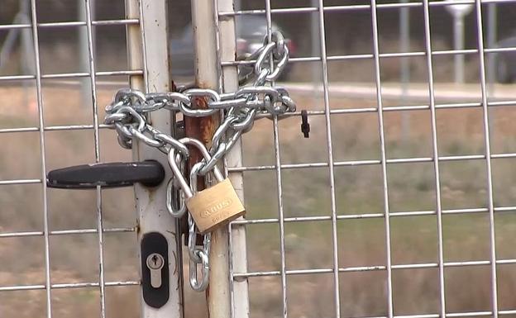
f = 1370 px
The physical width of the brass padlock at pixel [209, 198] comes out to 0.05 meters.
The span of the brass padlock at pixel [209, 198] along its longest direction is 0.10 meters.
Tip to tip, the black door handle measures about 0.13 meters.
